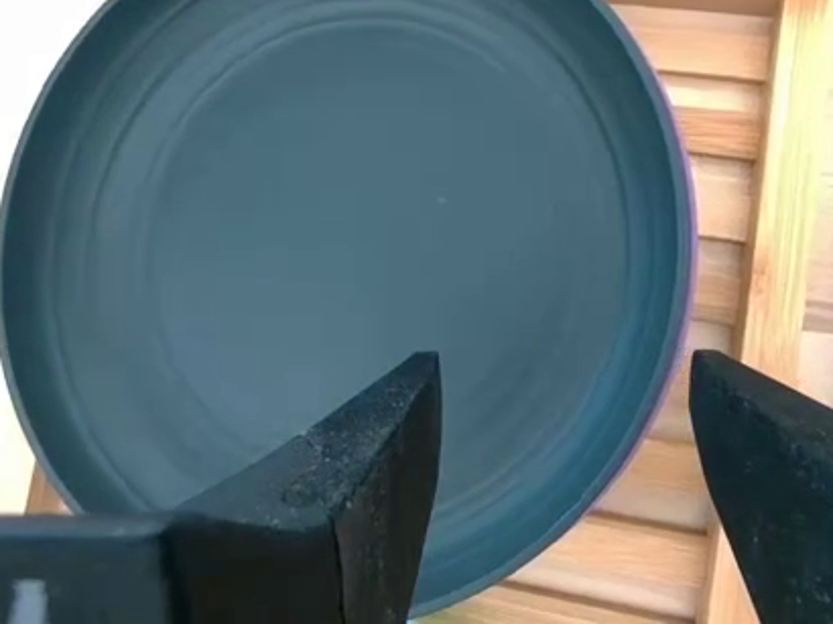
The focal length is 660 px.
- Tell me the sideways distance I'd have to cover to line up with the purple plate at column 683, row 216. (Unit: meters) No need to be exact.
= 0.03 to the right
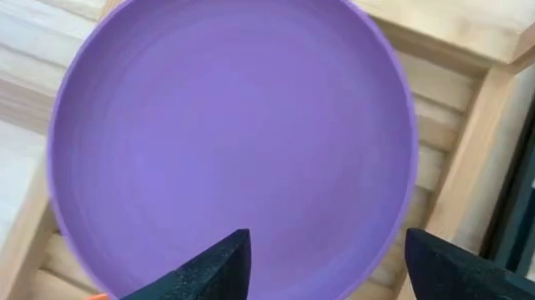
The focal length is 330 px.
- Tell me the sideways distance I'd have to cover to line up with the purple plate at column 232, row 142. (Unit: meters) No need to be exact.
= 0.05 to the left
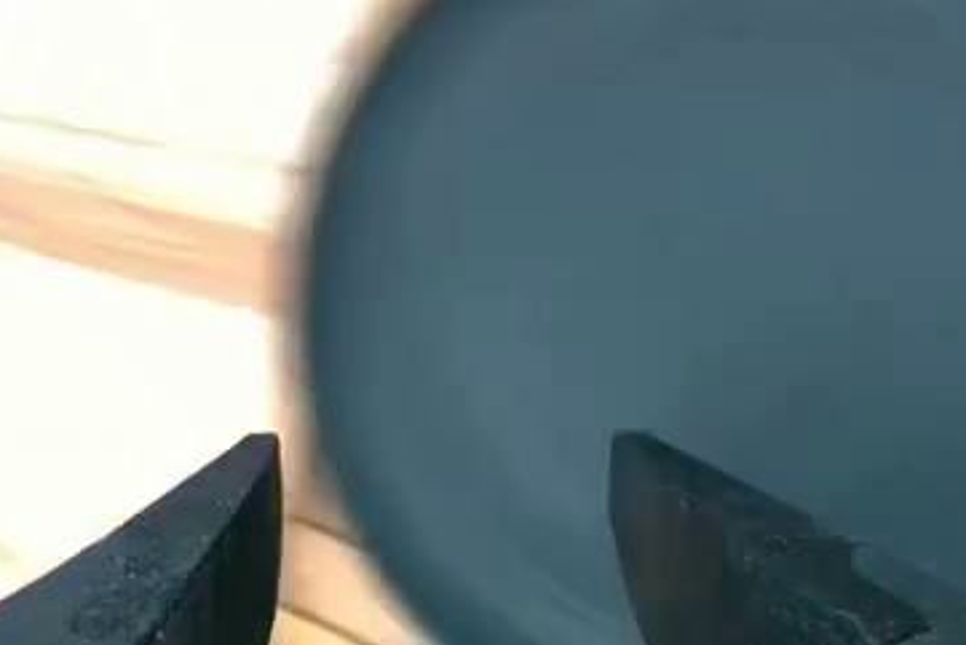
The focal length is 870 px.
- Tell me the sideways distance I'd have to cover to line up with the dark teal plate at column 782, row 231. (Unit: meters) No need to be exact.
= 0.08 to the right
